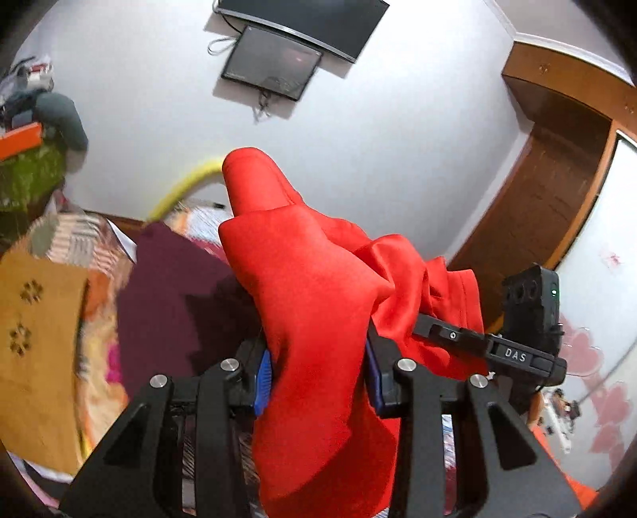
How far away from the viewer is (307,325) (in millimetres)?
103

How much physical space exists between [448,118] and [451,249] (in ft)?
4.112

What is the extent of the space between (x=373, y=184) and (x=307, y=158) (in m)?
0.459

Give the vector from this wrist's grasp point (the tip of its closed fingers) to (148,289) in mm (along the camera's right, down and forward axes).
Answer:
(-198, 3, 104)

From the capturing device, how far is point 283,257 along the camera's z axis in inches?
4.85

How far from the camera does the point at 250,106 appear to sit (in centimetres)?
94.9

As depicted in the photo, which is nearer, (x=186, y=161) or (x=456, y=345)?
(x=456, y=345)

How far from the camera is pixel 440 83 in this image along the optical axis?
1.052m

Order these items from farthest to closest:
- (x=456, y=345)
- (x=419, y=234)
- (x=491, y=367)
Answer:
(x=419, y=234), (x=456, y=345), (x=491, y=367)

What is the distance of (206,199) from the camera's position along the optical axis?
1167mm

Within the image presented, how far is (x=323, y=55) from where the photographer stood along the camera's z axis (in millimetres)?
820

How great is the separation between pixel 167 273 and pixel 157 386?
0.237m

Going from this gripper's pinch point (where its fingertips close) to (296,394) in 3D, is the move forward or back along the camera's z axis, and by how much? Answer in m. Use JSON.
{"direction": "back", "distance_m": 0.043}

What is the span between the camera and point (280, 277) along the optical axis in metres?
0.118

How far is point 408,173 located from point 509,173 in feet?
3.629

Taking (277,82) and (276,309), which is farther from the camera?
(277,82)

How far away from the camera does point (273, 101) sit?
965 mm

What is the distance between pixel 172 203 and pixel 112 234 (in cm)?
59.3

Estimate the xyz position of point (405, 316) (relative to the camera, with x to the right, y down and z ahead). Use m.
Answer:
(0.050, 0.034, 0.131)

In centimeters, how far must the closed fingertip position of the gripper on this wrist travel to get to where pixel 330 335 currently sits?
3.1

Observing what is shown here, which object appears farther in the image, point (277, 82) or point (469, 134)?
point (469, 134)

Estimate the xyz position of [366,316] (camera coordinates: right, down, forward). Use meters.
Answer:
(0.021, 0.027, 0.107)

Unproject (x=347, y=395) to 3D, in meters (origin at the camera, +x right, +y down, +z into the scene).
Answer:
(0.012, 0.056, 0.087)

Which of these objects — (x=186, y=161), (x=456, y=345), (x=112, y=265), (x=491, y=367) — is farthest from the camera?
(x=186, y=161)

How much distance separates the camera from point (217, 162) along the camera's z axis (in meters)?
1.082

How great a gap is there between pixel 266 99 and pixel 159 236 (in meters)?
0.957

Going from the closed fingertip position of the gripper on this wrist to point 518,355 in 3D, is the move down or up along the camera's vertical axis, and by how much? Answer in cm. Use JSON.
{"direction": "down", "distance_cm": 4.0}
